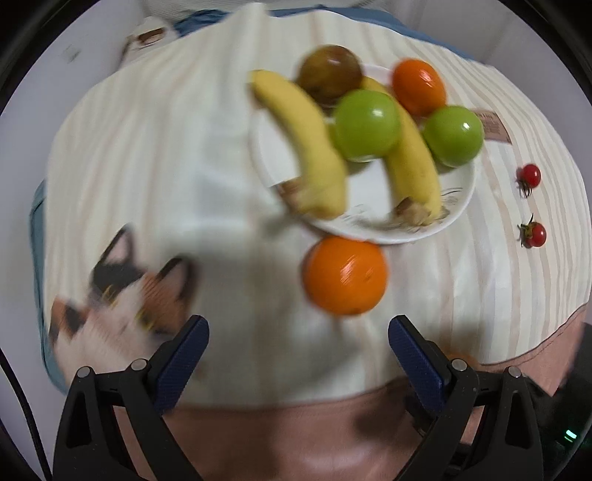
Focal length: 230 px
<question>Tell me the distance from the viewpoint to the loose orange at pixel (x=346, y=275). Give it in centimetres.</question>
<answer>I'd estimate 14.1 centimetres.</answer>
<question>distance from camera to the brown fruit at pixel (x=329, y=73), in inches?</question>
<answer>About 5.6 inches from the camera.</answer>
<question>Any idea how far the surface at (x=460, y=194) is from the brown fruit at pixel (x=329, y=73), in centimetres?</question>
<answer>Best guess: 14.9 centimetres.</answer>
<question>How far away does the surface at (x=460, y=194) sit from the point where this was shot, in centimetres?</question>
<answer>About 15.5 centimetres from the camera.</answer>
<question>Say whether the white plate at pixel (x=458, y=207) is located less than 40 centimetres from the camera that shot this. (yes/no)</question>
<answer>yes</answer>
